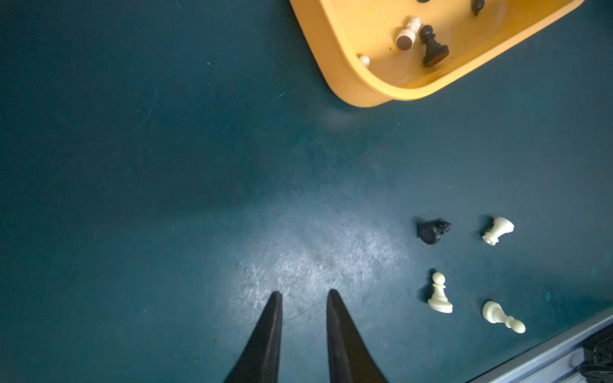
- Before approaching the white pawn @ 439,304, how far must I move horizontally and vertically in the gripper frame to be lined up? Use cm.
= right: 14.8, then down: 12.4
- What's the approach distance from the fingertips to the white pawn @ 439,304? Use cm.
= 9.1
